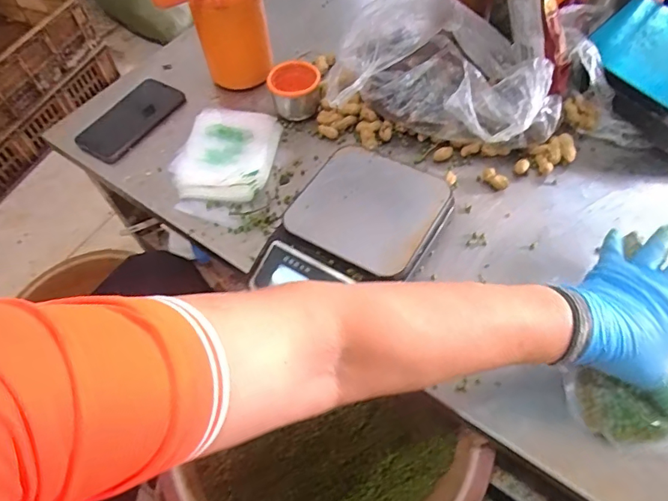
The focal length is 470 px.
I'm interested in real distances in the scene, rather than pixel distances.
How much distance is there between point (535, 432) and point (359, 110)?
0.442 m

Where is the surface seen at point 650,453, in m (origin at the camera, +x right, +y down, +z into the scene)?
(0.274, 0.176, 0.411)

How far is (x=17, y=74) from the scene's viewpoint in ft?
4.127

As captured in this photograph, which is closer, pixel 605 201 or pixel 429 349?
pixel 429 349

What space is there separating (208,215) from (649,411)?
1.633 feet

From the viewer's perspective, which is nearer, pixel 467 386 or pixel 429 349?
pixel 429 349

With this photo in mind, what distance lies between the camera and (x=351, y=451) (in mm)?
564

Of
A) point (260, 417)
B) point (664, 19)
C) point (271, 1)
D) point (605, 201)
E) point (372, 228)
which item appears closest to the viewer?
point (260, 417)

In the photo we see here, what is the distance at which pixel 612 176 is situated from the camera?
1.944 feet

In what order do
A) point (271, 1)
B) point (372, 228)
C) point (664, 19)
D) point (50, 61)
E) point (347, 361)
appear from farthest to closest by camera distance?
point (50, 61), point (271, 1), point (664, 19), point (372, 228), point (347, 361)

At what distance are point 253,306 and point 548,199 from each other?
446 mm

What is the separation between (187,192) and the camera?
59.9 centimetres

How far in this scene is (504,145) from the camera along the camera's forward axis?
60.4 cm

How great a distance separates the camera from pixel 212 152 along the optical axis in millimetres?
631

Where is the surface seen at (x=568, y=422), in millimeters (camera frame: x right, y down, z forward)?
(209, 153, 423)

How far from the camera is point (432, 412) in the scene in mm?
557

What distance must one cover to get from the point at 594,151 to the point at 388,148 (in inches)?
10.51

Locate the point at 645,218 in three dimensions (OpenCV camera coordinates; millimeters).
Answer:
(364, -38, 554)

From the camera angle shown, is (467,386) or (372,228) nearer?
(467,386)

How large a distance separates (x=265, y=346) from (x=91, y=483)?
0.096 metres

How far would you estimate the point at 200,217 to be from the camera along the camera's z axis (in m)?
0.590

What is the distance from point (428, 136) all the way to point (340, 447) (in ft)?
1.343

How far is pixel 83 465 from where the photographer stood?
0.198 meters
